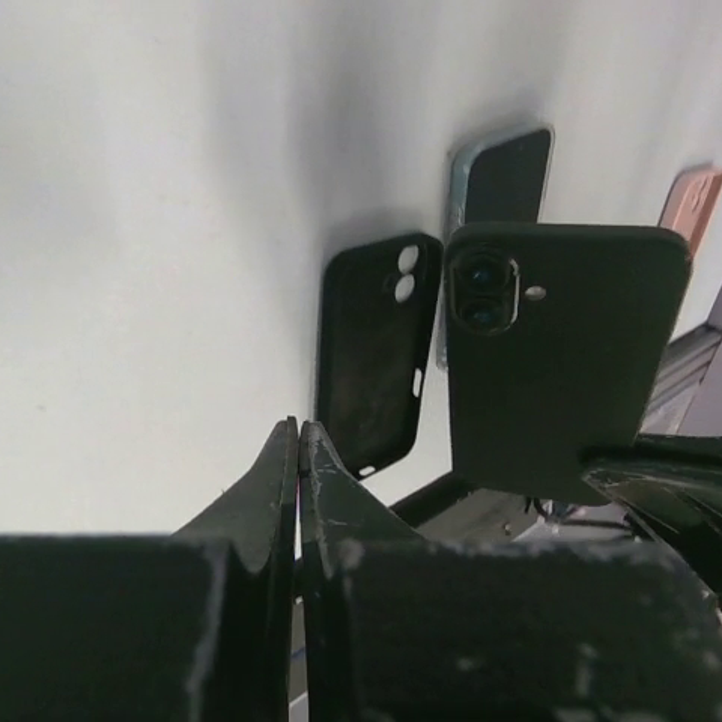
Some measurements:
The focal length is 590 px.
Quick one: lateral offset from the jaws to the empty black phone case @ 378,354? Roughly is fine. Tell me briefly.
=> Approximately 0.04 m to the right.
